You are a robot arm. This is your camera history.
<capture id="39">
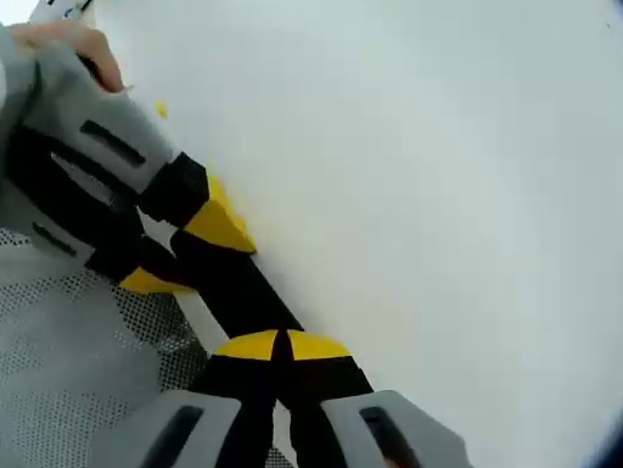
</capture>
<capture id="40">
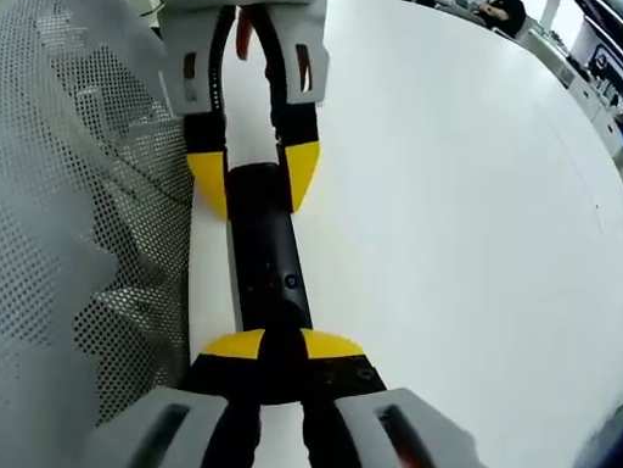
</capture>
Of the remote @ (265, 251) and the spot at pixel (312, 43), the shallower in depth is the spot at pixel (312, 43).
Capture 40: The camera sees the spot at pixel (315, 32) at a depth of 10.7 centimeters.
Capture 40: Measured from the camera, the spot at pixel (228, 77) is 23.8 centimeters away.
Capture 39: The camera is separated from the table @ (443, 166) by 12.3 centimeters.
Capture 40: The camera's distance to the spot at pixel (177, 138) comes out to 18.8 centimeters.
